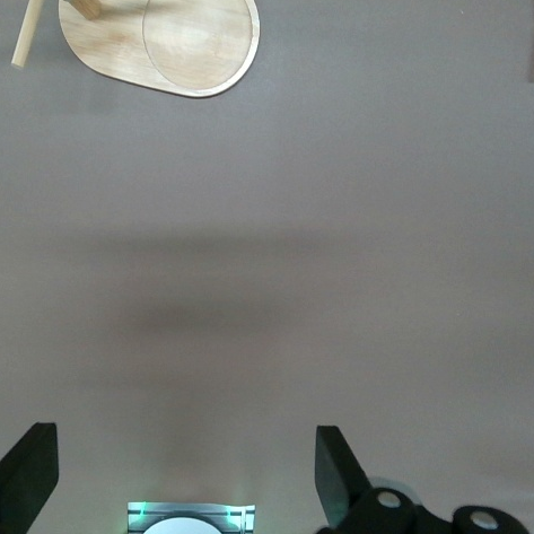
<question>What move in the plane perpendicular to the gripper's axis makes the tool tip face the cutting board at pixel column 185, row 43 head-on? A rough figure will do.</question>
<answer>About 23 mm left and 279 mm up.</answer>
<question>Robot self-check: advance 200 mm in gripper direction; still short of the cutting board at pixel column 185, row 43? (yes/no)</question>
<answer>yes</answer>
